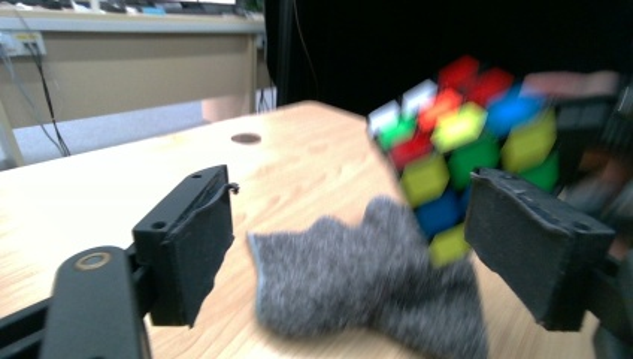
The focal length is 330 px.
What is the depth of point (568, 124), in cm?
16.7
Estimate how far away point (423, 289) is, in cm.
22.4
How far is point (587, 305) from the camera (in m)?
0.066
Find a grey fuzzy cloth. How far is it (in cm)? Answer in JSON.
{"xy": [345, 277], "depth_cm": 21.9}
